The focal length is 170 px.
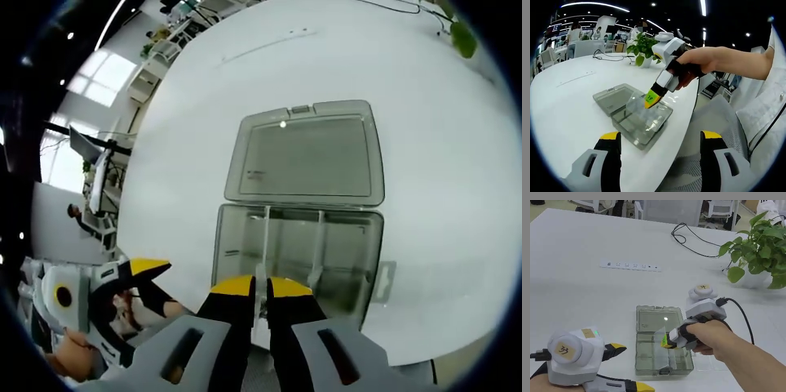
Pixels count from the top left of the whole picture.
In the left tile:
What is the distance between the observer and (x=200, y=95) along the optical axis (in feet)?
1.154

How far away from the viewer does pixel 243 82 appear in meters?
0.282

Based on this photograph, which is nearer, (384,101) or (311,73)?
(384,101)

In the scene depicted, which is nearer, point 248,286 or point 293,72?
point 248,286

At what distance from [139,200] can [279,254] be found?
447mm

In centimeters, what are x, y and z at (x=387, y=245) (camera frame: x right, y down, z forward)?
(12.7, 4.6, 13.7)

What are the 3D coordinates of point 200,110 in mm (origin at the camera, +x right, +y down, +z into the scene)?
(-138, -202, 333)

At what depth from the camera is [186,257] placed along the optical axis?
0.268 m

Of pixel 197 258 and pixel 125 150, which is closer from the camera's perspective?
pixel 197 258

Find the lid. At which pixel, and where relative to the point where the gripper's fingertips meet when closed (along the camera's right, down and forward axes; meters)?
(310, 156), offset (0.046, -0.106, 0.043)

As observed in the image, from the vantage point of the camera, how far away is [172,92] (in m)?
0.468

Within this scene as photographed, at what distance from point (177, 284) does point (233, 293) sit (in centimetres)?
26.3

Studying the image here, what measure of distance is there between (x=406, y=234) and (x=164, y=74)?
13.507 feet

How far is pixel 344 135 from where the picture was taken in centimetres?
15.5

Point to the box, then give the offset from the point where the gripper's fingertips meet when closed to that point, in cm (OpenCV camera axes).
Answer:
(224, 246), offset (-4.6, -0.9, 6.3)

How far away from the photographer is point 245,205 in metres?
0.175

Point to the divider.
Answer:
[260, 287]

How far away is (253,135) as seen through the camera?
20.9 cm

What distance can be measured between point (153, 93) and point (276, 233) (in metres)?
4.703

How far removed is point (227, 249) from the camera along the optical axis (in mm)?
192
